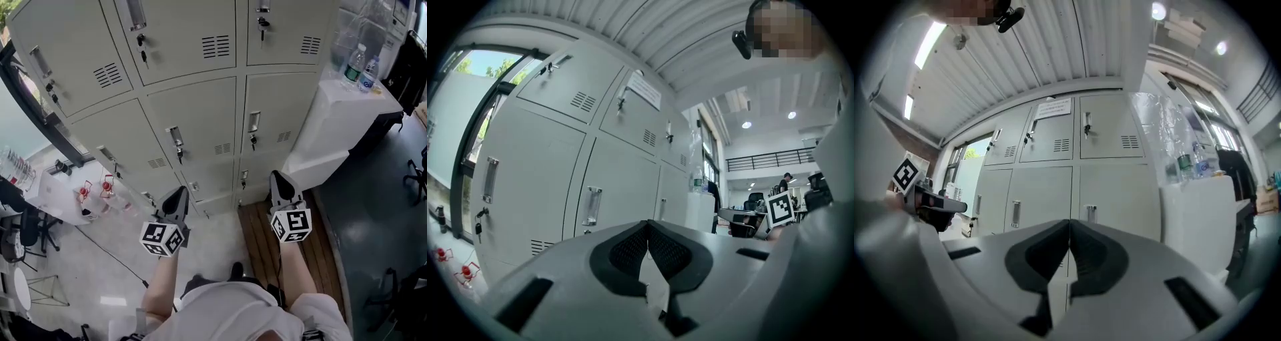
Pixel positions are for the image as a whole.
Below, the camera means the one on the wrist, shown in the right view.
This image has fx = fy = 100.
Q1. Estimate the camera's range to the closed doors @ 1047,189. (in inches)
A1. 14.9 inches

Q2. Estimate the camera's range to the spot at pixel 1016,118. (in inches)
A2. 23.4 inches

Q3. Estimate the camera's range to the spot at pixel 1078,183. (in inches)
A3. 14.3 inches

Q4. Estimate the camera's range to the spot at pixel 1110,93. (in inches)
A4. 19.5 inches

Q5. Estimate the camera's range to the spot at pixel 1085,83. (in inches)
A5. 44.1 inches

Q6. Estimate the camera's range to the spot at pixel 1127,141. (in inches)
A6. 14.9 inches

